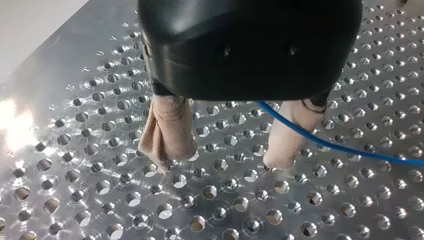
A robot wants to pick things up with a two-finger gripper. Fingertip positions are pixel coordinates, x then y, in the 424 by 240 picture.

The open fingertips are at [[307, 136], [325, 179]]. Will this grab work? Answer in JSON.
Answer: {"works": true}

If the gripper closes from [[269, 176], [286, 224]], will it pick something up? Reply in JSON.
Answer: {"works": false, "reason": "misses"}

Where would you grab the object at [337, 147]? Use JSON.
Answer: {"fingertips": [[325, 128], [344, 181]]}

